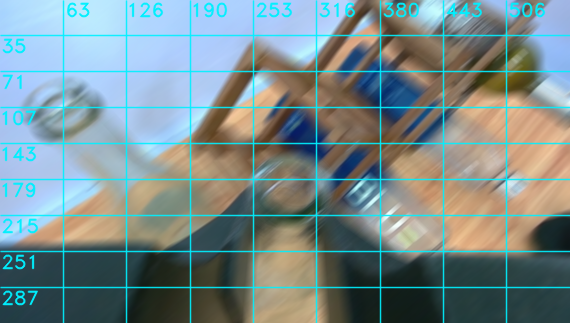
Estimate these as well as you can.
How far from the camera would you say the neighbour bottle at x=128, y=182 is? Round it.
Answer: about 21 centimeters
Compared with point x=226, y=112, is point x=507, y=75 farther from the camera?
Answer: yes
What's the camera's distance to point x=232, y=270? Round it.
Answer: about 8 centimeters
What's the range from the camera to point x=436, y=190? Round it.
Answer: about 46 centimeters
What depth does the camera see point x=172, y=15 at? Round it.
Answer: about 36 centimeters
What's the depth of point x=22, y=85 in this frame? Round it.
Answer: about 30 centimeters
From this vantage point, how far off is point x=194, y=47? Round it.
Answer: about 42 centimeters
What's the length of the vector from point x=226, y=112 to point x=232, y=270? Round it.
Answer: about 23 centimeters
